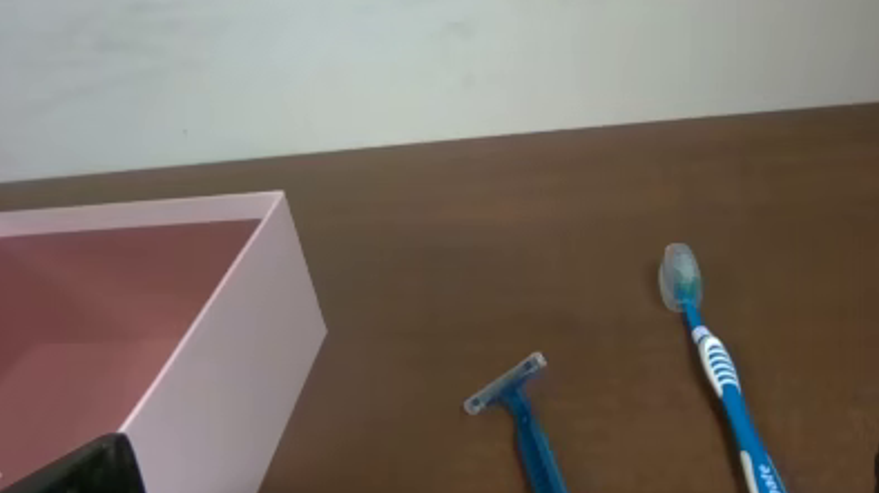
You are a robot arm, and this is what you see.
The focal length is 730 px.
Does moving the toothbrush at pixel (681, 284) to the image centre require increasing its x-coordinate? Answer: no
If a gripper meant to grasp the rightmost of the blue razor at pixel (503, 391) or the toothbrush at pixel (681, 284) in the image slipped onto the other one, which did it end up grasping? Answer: the blue razor
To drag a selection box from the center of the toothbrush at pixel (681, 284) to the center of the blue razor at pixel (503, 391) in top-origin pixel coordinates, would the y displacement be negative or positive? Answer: positive
